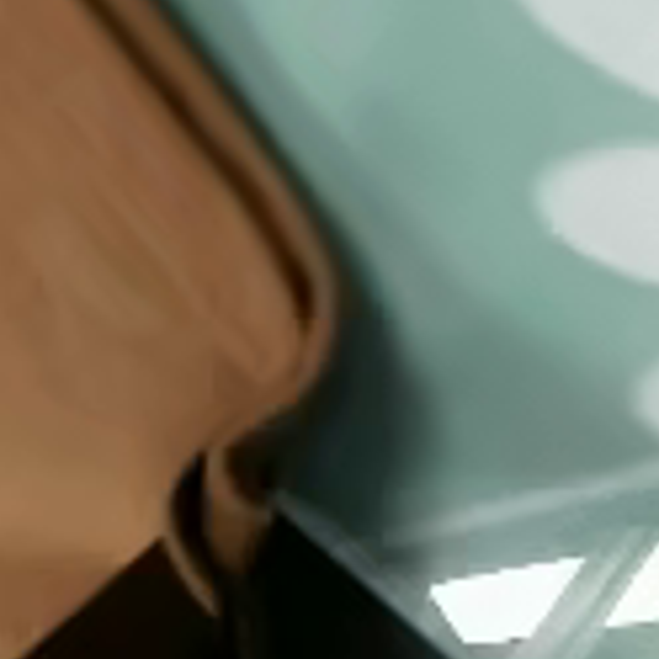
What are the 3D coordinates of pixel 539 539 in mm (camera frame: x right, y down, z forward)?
(25, 25, 152)

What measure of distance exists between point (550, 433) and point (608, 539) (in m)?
0.016

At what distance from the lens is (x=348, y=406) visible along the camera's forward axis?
0.156 m

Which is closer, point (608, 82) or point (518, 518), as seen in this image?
point (608, 82)

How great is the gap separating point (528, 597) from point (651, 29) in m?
0.080

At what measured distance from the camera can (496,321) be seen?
0.441 ft

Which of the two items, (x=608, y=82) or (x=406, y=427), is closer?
(x=608, y=82)

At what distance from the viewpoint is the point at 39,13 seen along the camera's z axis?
5.45 inches

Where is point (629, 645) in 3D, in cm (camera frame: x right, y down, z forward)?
(3.7, 3.9, 15.4)

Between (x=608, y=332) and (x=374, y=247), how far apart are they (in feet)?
0.089

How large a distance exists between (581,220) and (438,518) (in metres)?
0.053

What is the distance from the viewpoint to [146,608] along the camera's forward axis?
0.486 feet

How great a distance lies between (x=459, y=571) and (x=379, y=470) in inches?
0.69

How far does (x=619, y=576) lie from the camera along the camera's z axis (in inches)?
5.82

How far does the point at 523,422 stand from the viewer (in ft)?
0.464

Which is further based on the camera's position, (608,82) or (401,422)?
(401,422)

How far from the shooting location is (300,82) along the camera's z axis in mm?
129

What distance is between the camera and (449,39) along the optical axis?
0.382ft

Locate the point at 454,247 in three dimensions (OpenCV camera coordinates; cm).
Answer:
(1.3, -0.9, 13.1)

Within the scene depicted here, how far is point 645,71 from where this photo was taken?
108mm

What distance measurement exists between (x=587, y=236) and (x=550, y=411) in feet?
0.081
